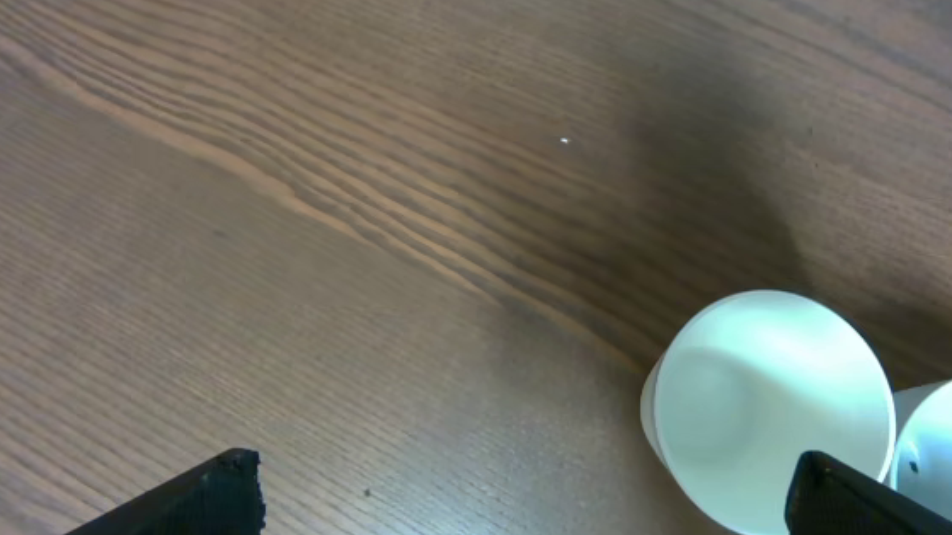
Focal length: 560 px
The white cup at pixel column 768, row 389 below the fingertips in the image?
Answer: No.
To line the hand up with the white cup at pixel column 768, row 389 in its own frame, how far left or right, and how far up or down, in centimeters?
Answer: Right by 11.4 centimeters, down by 7.9 centimeters.
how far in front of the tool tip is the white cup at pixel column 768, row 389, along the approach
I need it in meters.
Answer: 0.132 meters.
